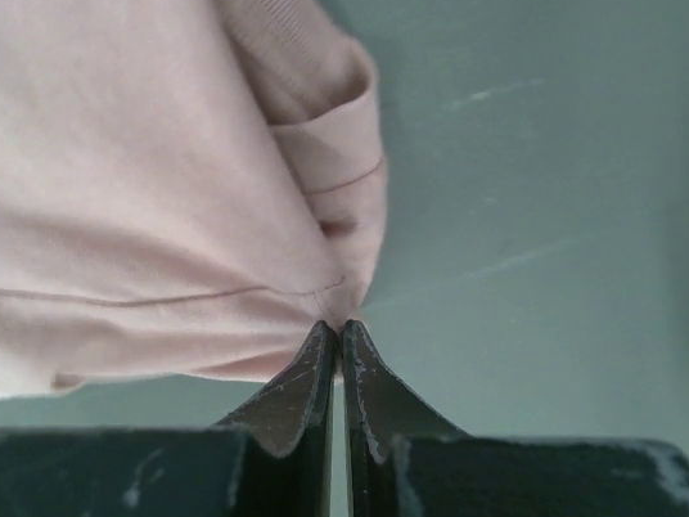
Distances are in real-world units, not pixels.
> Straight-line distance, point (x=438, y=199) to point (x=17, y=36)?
0.130 m
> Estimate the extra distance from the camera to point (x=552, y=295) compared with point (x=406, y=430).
0.110 m
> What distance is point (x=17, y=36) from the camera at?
0.137 m
